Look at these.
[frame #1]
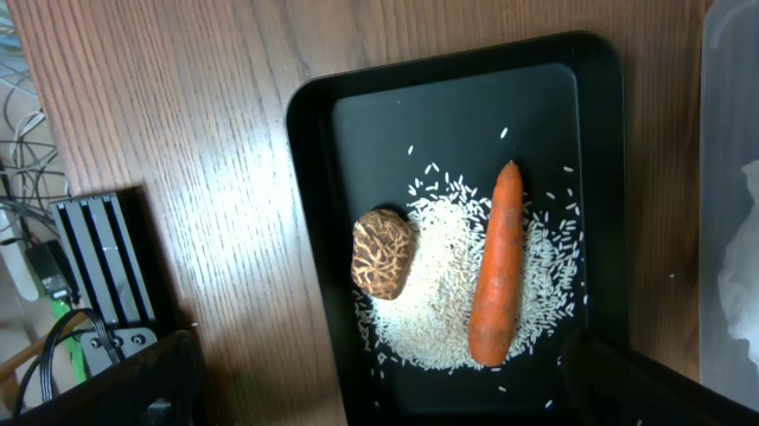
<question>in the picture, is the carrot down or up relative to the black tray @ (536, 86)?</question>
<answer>Down</answer>
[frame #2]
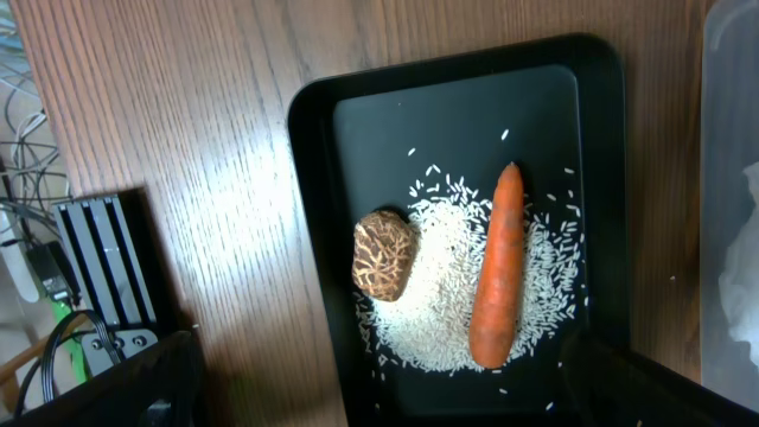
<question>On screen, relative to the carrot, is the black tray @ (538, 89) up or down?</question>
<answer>Up</answer>
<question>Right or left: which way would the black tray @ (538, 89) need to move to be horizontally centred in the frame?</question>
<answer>Left</answer>
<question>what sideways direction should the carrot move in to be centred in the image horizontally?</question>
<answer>Left</answer>
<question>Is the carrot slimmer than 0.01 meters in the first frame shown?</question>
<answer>No</answer>
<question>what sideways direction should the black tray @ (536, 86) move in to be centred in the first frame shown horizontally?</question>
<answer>Left</answer>
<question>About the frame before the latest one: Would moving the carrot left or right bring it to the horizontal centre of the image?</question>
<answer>Left</answer>
